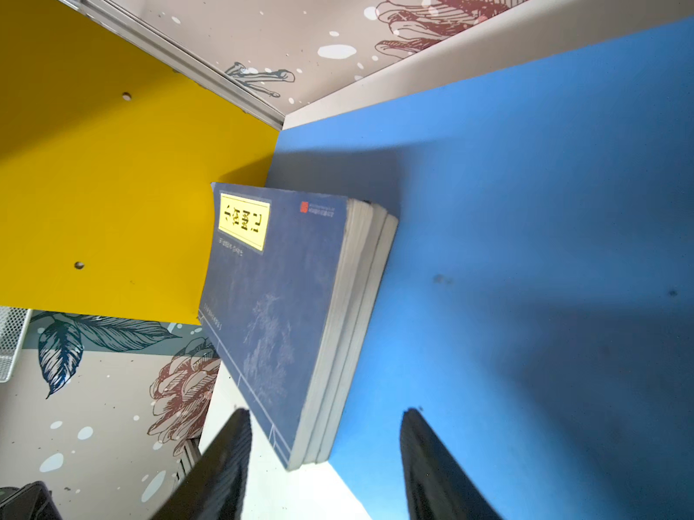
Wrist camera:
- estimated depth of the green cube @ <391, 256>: not in frame
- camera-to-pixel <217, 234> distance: 26 cm
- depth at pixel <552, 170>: 11 cm
